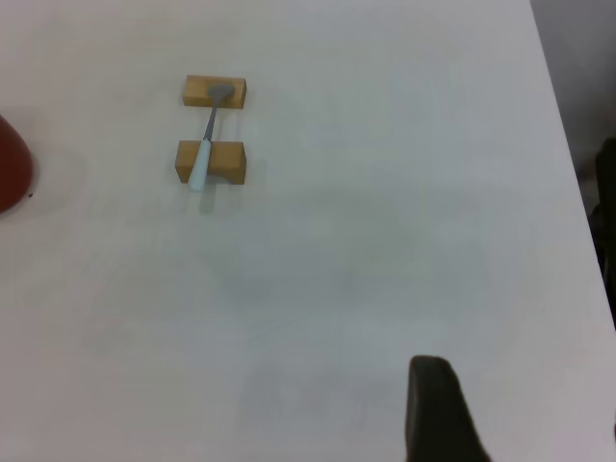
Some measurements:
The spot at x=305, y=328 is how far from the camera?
48.6 cm

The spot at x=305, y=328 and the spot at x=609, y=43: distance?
81.5 cm

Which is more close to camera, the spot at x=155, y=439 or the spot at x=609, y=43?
the spot at x=155, y=439

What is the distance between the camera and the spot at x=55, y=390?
46.4 cm

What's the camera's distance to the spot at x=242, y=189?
55.2 cm

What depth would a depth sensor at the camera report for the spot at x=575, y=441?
44.4 cm

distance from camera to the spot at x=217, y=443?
44.4 cm

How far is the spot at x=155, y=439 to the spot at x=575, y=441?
31.6 cm

